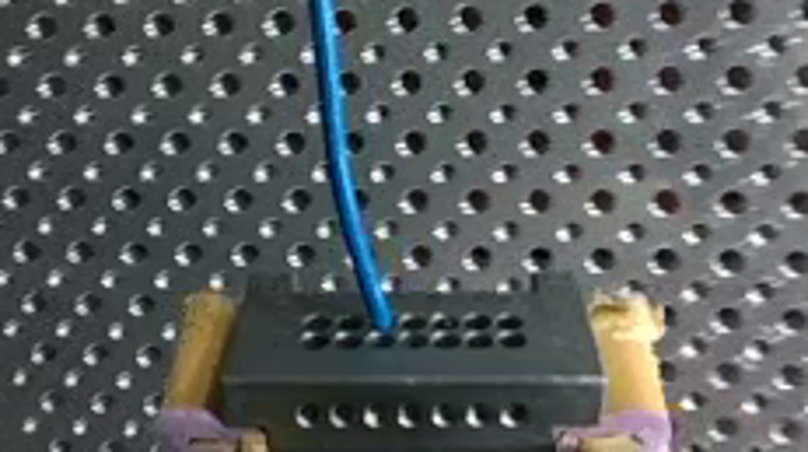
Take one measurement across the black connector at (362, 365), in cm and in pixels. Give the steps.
Actual span ≈ 4.3 cm
Endpoints: (214, 367), (599, 363)
Span in the image = √((599 - 214)² + (367 - 363)²) = 385 px
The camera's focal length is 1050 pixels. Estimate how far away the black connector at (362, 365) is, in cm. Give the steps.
Depth = focal length · actual span / span in the image = 1050 · 4.3 / 385 = 11.7 cm
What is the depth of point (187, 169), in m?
0.355
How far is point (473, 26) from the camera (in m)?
0.329
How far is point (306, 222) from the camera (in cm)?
35.4
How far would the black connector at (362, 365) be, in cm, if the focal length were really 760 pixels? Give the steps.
Depth = focal length · actual span / span in the image = 760 · 4.3 / 385 = 8.5 cm
